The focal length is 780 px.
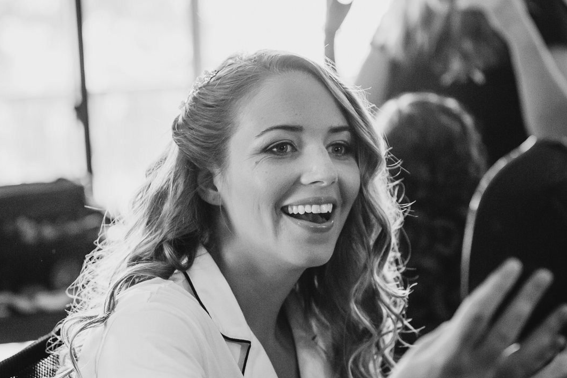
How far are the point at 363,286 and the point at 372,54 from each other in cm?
199

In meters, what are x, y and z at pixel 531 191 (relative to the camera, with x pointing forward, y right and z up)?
(1.38, 0.44, 0.00)

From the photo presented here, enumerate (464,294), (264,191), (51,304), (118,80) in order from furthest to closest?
1. (118,80)
2. (51,304)
3. (464,294)
4. (264,191)

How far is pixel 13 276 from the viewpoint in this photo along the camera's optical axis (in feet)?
10.0

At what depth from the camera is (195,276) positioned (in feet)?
3.72

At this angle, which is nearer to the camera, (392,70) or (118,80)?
(392,70)

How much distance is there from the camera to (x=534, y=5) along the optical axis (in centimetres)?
325

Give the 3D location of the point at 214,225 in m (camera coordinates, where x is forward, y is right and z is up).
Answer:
(1.25, -0.11, -0.06)

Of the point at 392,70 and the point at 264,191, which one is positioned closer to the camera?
the point at 264,191

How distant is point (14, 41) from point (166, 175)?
4028 mm

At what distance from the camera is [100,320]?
1049mm

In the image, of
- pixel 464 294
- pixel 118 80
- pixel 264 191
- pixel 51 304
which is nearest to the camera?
pixel 264 191

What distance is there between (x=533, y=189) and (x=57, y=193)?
2217 millimetres

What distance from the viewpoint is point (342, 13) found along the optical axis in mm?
1317

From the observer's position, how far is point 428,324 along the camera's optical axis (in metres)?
1.75

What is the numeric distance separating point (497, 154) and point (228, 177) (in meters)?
2.26

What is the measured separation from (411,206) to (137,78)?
320 centimetres

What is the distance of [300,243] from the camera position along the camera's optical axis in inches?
44.0

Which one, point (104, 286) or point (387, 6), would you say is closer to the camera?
point (104, 286)

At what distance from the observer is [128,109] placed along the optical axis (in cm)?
475

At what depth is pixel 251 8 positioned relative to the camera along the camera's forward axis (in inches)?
147

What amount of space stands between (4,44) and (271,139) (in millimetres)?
4269

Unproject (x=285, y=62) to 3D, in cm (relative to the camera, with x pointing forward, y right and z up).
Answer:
(120, 0, 19)
